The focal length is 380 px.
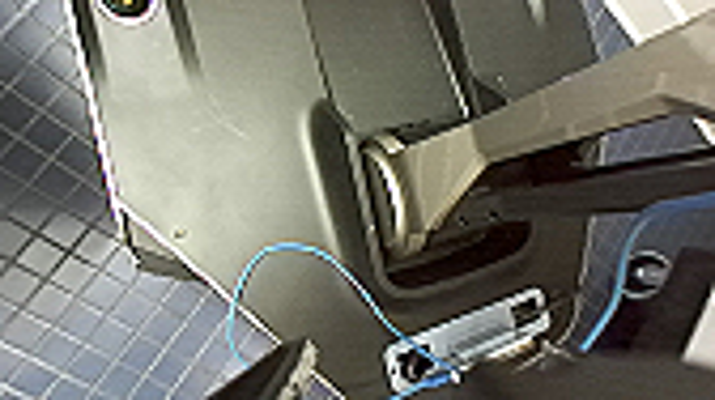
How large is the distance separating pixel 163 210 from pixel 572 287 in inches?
19.25

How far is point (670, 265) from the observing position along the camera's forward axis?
0.898m

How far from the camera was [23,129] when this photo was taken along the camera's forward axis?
567 mm

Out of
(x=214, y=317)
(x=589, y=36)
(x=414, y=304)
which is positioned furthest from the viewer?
(x=214, y=317)

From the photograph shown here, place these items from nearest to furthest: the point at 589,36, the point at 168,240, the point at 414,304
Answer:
the point at 168,240
the point at 414,304
the point at 589,36

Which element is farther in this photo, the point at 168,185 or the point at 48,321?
the point at 48,321

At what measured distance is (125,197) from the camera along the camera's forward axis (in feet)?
1.137

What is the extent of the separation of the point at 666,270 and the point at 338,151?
94.2 cm

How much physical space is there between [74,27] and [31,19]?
34.1 cm

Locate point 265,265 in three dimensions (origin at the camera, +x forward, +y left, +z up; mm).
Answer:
(374, 85, -55)

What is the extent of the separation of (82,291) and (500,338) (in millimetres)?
611

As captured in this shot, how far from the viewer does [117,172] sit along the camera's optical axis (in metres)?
0.347

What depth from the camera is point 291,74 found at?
403mm

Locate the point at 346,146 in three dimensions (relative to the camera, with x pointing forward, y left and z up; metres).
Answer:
(0.369, 0.005, 0.061)

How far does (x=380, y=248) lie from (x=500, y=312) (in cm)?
17.9

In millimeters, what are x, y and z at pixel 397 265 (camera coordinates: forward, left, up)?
(443, -53, -65)

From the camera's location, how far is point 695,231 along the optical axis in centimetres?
107.9

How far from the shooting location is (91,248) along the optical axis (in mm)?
598

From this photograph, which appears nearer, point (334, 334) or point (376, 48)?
point (334, 334)

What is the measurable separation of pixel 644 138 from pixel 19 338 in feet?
4.548

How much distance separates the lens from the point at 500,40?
19.23 inches

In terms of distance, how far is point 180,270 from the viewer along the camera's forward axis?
42.3cm
